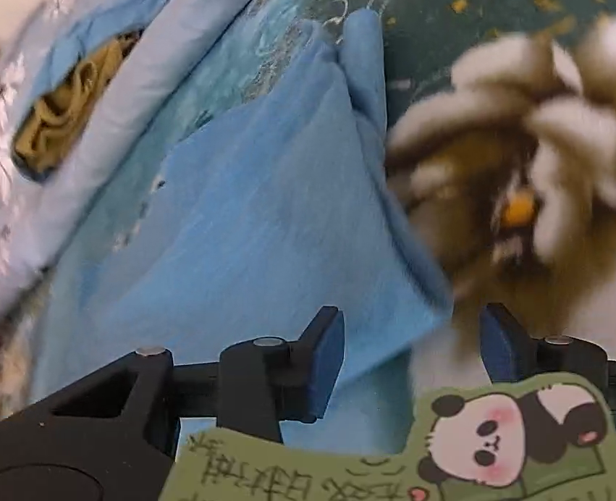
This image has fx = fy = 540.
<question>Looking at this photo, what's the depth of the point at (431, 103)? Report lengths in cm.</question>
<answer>23 cm</answer>
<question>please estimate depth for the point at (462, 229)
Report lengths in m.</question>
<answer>0.18 m</answer>
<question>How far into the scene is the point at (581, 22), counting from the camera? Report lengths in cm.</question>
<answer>17 cm</answer>
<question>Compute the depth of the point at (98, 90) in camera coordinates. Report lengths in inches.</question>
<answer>26 in</answer>
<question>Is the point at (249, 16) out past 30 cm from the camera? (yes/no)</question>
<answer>Yes</answer>
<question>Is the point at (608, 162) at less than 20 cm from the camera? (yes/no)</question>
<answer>Yes</answer>
